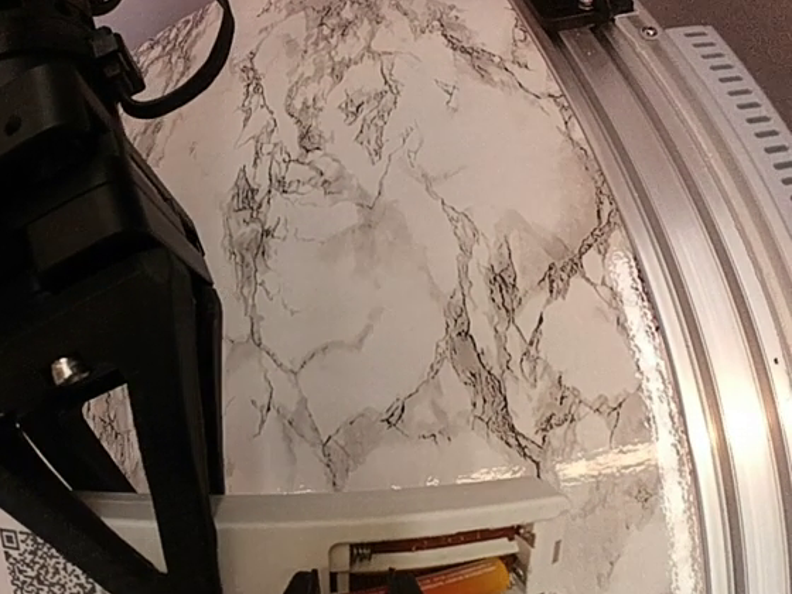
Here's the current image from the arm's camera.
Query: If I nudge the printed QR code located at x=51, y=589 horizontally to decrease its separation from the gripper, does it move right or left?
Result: right
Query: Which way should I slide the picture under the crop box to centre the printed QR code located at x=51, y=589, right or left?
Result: right
